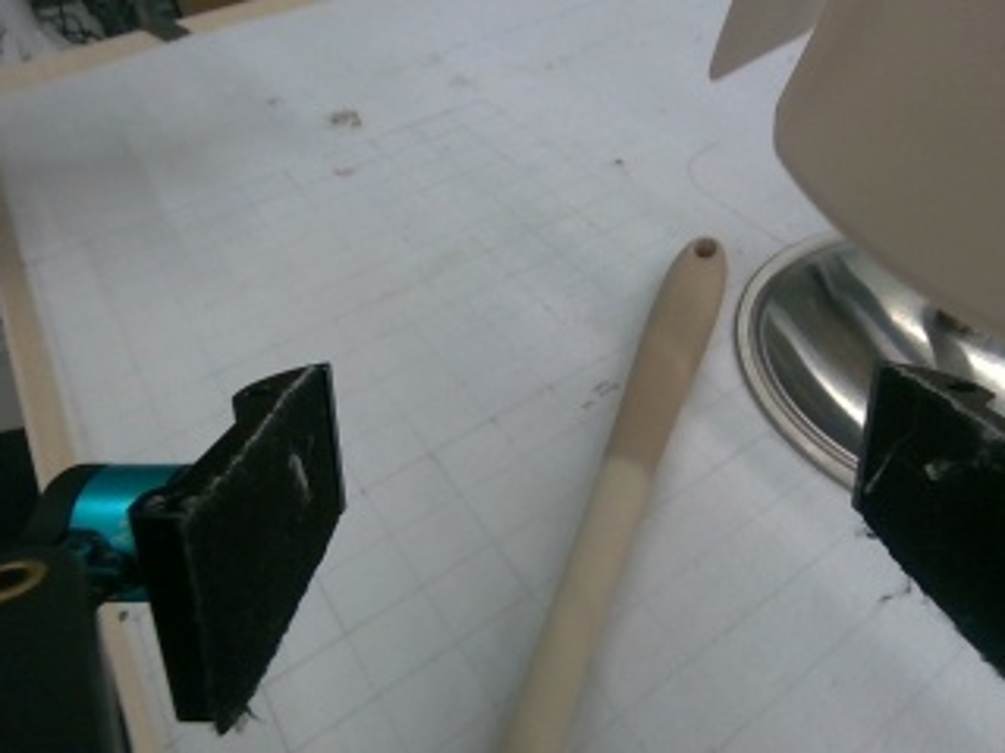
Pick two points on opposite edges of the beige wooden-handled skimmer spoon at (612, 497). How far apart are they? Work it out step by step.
True size ~ 1.6 cm
Endpoints: (593, 491), (646, 509)
Size in pixels = sqrt((646 - 593)**2 + (509 - 491)**2) = 56 px
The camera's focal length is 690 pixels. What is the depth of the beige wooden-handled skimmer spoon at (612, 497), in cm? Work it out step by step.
Distance from the camera = focal length * true size / size in pixels = 690 * 1.6 / 56 = 19.7 cm
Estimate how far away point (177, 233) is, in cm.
31.4
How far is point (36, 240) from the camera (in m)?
0.316
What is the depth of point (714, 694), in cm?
17.1
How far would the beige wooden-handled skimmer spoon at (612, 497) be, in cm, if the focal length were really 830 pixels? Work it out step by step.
Distance from the camera = focal length * true size / size in pixels = 830 * 1.6 / 56 = 23.7 cm
